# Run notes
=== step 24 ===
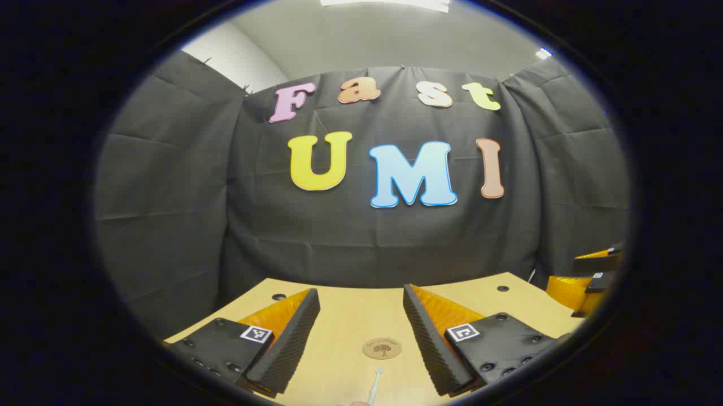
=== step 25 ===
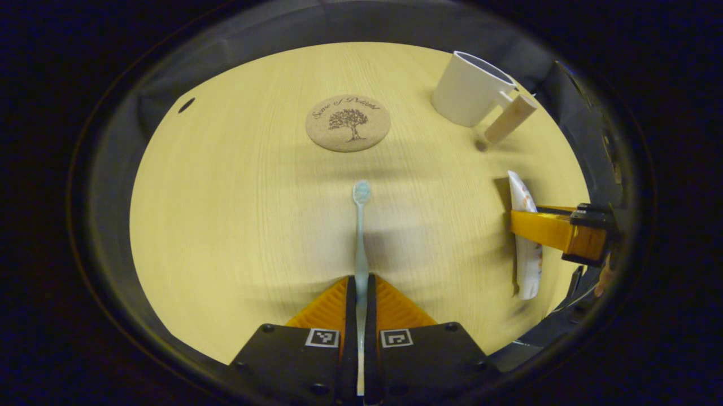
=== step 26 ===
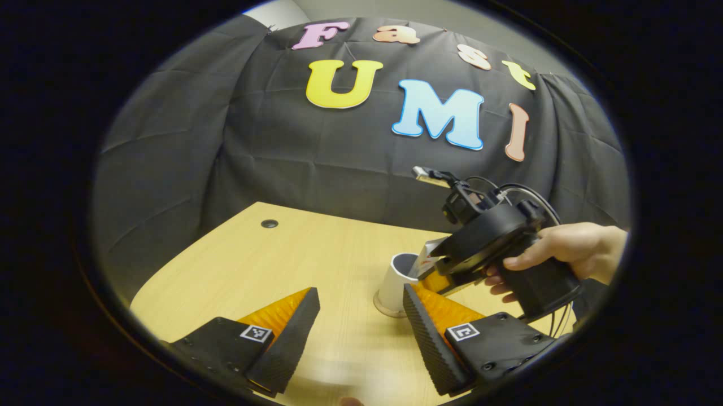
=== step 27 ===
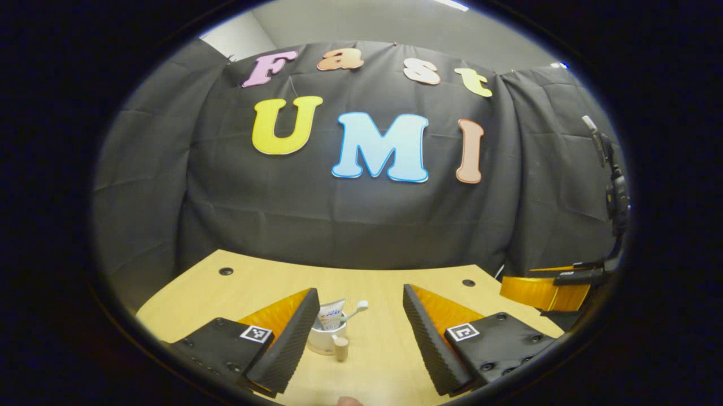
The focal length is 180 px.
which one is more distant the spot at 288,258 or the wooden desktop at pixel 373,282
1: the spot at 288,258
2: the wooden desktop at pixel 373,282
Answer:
1
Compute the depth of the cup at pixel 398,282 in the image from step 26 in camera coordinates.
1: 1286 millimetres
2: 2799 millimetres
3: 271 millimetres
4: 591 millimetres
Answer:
3
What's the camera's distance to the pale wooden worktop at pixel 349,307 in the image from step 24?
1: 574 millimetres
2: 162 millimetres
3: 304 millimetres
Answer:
1
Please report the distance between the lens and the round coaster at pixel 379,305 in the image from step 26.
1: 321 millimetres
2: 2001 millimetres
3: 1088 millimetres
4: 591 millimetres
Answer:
1
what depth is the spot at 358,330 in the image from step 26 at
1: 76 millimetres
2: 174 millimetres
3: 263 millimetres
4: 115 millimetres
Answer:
3
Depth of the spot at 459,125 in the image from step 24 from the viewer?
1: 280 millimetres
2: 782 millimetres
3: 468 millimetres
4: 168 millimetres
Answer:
2
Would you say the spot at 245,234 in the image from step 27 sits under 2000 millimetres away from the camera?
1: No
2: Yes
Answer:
2
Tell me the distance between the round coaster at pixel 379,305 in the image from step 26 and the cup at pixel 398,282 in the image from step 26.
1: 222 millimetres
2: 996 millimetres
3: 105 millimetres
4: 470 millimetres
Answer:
3
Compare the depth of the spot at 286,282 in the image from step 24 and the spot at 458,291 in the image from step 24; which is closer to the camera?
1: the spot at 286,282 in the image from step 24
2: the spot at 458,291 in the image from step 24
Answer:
2
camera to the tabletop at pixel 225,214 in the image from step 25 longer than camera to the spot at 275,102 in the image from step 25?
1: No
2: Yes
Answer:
1
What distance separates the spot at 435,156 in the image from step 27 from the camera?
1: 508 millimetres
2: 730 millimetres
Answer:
2
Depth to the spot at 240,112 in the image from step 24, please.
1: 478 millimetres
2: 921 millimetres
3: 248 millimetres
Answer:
2
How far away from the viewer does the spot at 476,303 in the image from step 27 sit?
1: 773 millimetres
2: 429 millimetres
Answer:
2
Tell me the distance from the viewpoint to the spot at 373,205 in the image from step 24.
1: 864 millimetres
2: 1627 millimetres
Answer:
1
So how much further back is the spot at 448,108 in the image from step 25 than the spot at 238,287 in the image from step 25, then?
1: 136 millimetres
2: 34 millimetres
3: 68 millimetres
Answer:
2
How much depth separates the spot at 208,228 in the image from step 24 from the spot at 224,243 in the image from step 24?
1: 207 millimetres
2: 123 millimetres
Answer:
2
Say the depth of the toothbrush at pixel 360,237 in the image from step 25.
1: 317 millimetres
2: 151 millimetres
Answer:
2
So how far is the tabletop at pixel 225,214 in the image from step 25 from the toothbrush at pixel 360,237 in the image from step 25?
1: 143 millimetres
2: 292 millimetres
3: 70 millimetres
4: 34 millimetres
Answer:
1
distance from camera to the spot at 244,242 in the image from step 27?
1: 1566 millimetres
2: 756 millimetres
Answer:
2
